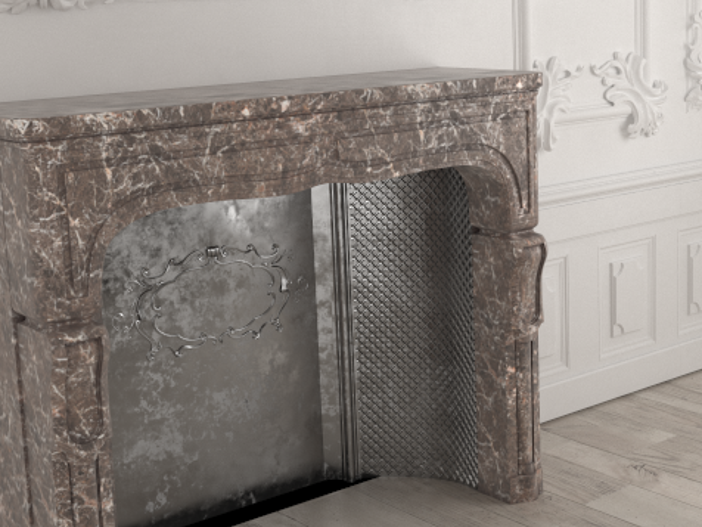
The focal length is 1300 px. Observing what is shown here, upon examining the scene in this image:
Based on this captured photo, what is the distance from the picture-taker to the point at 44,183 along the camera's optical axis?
2.78 m

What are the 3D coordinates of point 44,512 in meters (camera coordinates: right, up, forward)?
(-0.67, -0.55, 2.99)

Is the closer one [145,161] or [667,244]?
[145,161]

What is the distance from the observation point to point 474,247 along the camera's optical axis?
3.74 meters

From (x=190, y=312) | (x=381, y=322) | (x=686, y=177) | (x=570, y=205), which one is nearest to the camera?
(x=190, y=312)

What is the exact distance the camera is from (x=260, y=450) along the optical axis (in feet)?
12.8

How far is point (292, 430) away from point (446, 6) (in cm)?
137

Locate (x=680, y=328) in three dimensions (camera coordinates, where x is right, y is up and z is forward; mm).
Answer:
(1243, -246, 4849)

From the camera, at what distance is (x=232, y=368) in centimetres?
381

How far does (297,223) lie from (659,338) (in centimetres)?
163

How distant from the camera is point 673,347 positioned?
4.81 meters

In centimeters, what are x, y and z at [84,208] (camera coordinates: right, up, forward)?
(-56, 12, 283)

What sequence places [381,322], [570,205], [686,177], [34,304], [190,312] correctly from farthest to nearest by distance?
[686,177]
[570,205]
[381,322]
[190,312]
[34,304]

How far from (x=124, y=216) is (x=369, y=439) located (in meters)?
1.42

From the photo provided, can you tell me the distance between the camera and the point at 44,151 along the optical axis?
2.77 metres

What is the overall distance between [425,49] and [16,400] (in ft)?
5.39

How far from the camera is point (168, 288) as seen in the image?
3.65m

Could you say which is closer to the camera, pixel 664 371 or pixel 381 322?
pixel 381 322

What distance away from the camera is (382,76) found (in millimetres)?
3645

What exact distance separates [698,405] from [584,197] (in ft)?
2.81

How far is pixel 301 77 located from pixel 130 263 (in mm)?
698

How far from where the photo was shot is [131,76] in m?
3.37

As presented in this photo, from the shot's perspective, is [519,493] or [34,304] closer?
[34,304]
